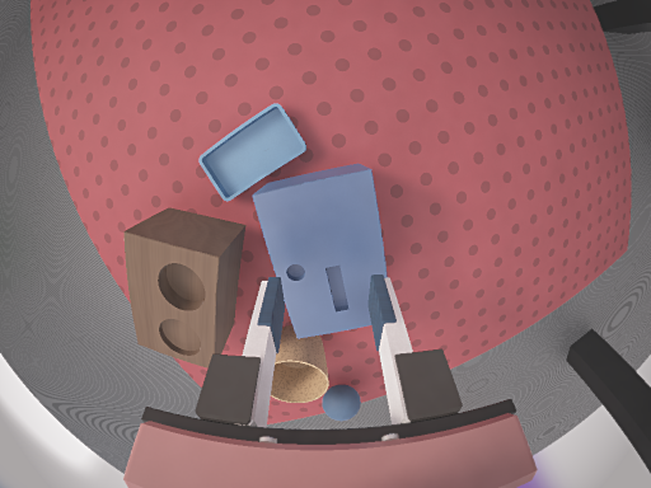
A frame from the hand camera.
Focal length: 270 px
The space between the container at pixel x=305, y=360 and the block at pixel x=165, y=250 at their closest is 3.3 cm.
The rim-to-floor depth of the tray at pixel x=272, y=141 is 0.8 cm.
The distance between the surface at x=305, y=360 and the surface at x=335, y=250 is 9.0 cm.
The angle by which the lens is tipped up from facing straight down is 21 degrees.
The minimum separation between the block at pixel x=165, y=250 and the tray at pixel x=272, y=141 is 1.8 cm.
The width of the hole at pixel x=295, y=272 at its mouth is 1.1 cm.
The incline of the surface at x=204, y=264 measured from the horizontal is 0 degrees.
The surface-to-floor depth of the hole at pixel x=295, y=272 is 0.5 cm.
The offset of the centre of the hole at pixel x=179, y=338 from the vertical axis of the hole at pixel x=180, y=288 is 4.3 cm.
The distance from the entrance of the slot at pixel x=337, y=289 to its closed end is 0.5 cm.
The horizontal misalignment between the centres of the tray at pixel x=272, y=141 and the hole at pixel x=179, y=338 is 12.6 cm.
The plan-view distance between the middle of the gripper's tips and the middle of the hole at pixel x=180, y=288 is 8.8 cm.
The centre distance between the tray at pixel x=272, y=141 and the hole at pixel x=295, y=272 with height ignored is 7.5 cm.
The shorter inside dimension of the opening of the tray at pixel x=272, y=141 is 3.4 cm.
